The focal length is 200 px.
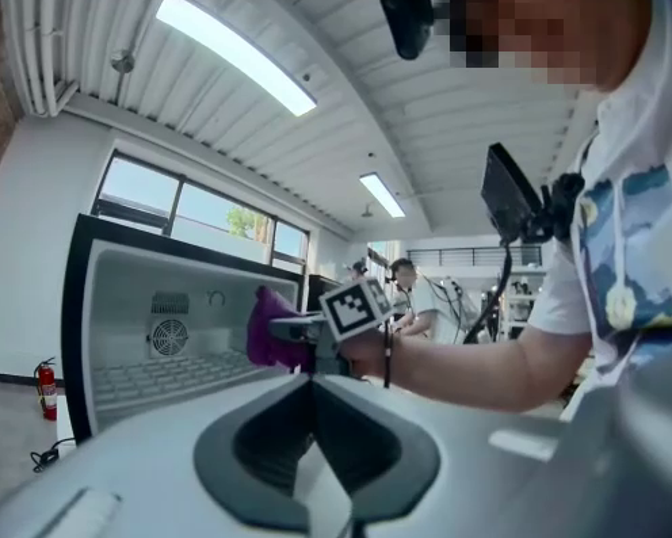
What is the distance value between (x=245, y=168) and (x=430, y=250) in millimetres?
3831

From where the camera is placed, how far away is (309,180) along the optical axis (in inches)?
108.86

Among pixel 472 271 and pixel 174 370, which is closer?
pixel 174 370

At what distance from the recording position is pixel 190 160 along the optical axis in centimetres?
186.6

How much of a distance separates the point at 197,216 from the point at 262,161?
1.10 meters

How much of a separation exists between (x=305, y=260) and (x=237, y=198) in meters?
1.74

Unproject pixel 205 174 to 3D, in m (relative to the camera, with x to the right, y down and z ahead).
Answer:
(-1.548, -1.185, 2.060)

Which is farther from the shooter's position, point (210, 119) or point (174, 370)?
point (210, 119)

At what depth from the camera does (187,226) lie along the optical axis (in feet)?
7.08

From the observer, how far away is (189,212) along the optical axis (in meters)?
2.16

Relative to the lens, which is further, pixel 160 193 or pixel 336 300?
pixel 160 193

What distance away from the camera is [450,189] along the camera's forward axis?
2480 mm

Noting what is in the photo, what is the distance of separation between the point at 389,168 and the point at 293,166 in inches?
46.75

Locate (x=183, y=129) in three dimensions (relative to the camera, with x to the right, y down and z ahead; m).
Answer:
(-1.557, -1.531, 1.580)

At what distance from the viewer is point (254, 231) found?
308.8 centimetres

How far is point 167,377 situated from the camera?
226 mm

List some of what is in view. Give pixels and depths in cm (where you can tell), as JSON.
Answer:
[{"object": "fire extinguisher", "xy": [48, 386]}, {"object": "fridge", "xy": [163, 338], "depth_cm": 29.0}, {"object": "cloth", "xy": [260, 334], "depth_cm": 31.2}]

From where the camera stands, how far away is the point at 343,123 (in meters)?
1.73
